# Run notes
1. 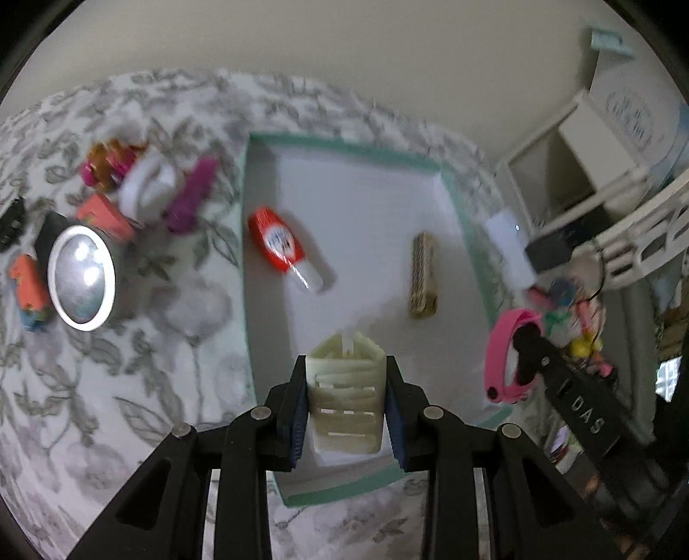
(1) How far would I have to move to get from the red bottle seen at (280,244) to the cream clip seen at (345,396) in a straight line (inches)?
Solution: 4.8 inches
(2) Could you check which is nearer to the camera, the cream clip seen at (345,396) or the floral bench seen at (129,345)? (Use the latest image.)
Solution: the cream clip
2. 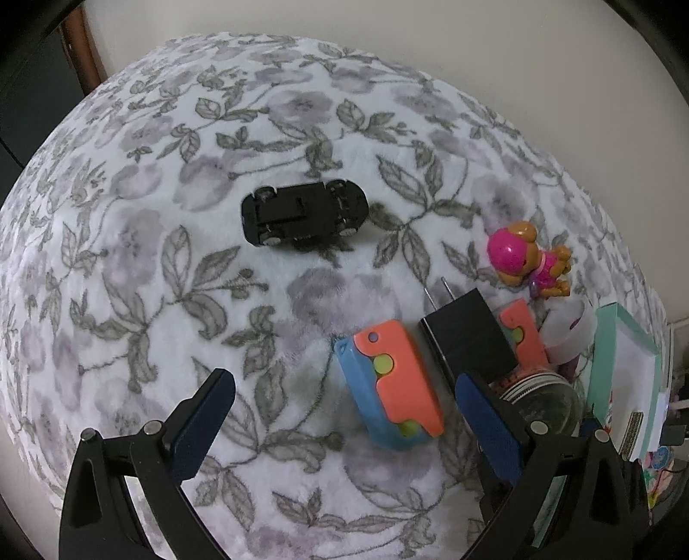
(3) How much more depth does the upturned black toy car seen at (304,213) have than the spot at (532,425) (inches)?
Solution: 3.2 inches
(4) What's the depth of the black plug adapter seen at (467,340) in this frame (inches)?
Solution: 5.1 inches
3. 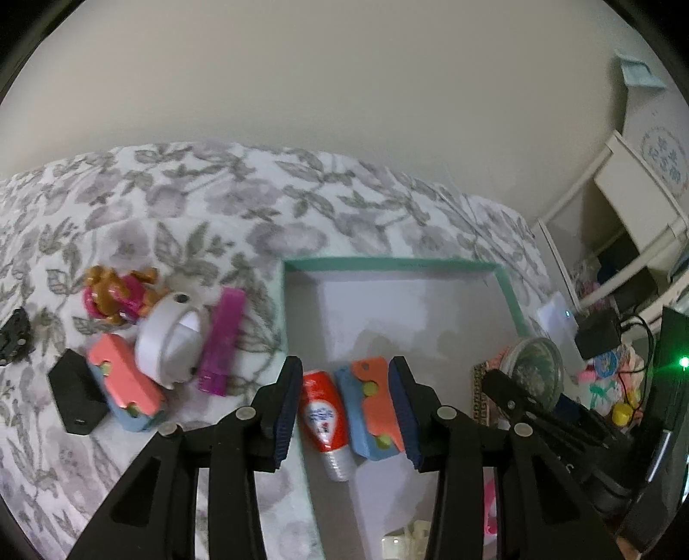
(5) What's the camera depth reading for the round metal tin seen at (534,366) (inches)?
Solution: 6.4 inches
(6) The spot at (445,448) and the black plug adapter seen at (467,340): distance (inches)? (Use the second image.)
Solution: 2.9 inches
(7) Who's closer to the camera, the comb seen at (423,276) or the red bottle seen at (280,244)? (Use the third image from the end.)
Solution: the red bottle
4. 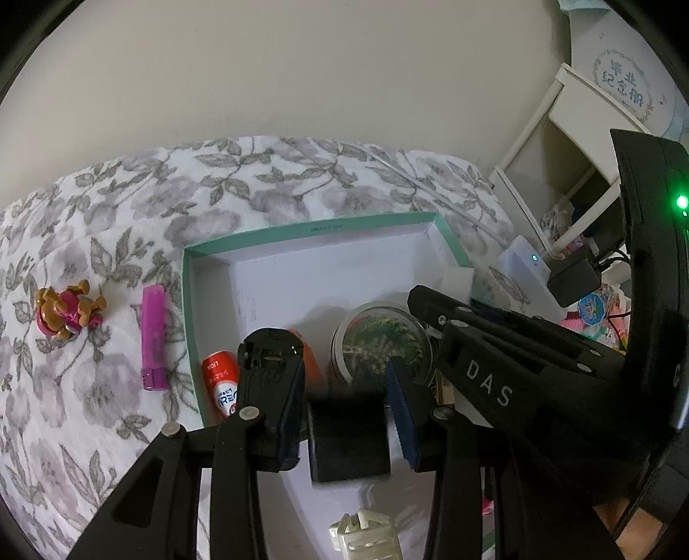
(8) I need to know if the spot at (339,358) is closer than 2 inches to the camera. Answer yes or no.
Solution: no
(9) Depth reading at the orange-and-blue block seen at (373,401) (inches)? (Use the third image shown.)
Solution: 6.4 inches
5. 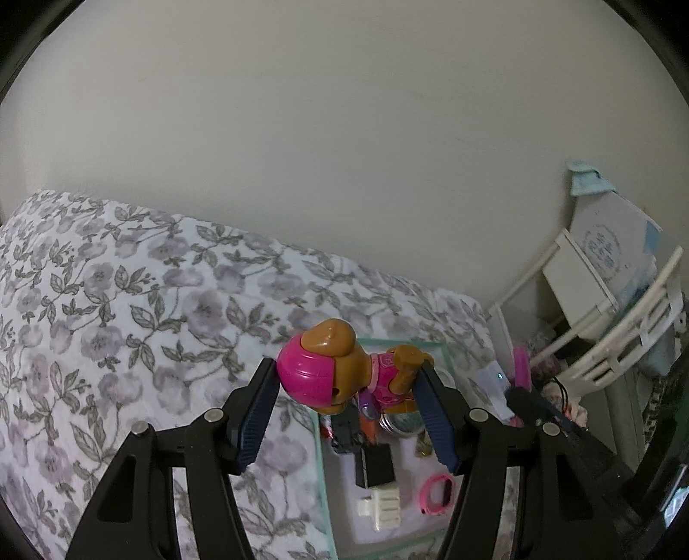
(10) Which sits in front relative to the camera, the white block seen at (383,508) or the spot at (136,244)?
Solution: the white block seen at (383,508)
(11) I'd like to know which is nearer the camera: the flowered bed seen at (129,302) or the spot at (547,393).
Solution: the flowered bed seen at (129,302)
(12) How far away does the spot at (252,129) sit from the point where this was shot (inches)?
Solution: 13.6 inches
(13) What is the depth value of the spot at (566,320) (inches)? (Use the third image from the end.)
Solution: 10.1 inches
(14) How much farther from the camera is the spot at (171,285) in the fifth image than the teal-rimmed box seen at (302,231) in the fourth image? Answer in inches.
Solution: 5.3 inches
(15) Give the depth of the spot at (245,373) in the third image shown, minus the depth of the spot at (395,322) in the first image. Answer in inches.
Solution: -2.0 inches
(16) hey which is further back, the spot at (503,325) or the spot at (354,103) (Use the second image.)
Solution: the spot at (354,103)
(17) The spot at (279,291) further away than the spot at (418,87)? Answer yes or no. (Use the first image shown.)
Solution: no
